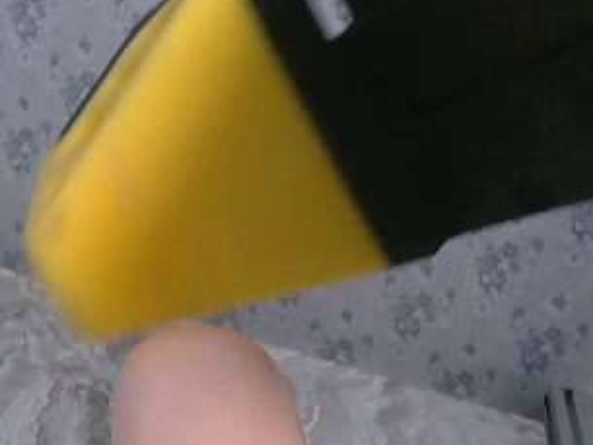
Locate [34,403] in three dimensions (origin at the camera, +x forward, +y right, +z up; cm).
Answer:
(51.8, -18.7, -12.9)

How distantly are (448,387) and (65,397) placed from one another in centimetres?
35.5

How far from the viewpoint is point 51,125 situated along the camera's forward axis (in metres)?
0.721

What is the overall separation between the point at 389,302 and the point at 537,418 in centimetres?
17.1

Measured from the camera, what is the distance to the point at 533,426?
0.638m

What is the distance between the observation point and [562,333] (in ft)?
2.212

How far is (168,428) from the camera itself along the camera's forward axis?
0.070 m

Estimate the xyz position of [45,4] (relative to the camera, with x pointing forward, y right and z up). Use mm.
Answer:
(687, -226, 195)

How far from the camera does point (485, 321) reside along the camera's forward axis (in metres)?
0.684

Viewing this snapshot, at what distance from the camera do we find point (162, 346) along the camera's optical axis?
0.078 m

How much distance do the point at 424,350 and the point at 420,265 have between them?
0.082 metres

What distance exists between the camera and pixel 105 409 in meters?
0.531

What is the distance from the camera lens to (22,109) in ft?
2.370

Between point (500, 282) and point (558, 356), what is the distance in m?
0.085

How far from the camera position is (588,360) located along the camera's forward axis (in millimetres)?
678

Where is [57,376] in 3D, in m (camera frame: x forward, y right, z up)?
(0.555, -0.182, -0.116)
